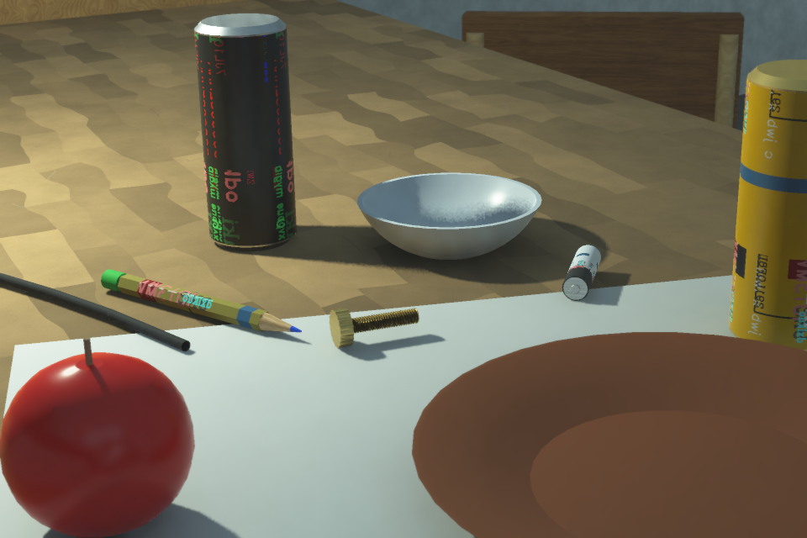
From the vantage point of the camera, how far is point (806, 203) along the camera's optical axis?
60.6cm

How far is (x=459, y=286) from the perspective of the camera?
2.408 ft

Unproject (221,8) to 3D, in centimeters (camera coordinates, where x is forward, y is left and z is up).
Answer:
(160.5, 22.0, 31.5)

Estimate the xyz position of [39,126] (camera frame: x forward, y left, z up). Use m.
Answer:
(1.085, 0.297, 0.116)

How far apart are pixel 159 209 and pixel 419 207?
0.18m

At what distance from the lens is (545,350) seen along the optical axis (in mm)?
599

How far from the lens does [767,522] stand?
1.610 ft

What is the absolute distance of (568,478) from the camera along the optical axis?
1.717 ft

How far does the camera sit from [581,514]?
1.634 ft

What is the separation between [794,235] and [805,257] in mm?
12

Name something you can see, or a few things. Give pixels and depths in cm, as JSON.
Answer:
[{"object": "battery", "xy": [582, 273], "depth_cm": 70.6}, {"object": "pencil", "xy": [194, 302], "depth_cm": 69.5}]

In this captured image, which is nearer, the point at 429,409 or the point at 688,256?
the point at 429,409

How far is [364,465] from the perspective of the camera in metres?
0.55

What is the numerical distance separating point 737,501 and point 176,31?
43.11 inches

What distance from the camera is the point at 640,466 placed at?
20.94 inches

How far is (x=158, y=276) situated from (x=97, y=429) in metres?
0.30

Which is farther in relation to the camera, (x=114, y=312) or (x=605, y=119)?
(x=605, y=119)

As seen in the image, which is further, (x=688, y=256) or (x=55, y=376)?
(x=688, y=256)
